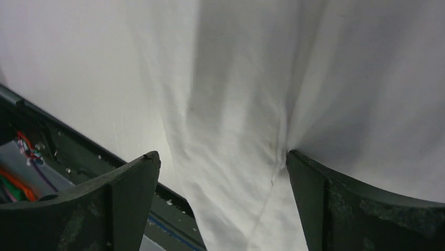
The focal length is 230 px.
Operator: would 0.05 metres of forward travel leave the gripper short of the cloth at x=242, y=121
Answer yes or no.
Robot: No
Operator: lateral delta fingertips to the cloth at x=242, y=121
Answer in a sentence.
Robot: I need to move sideways to line up with the cloth at x=242, y=121, and the move is 0.013 metres right.
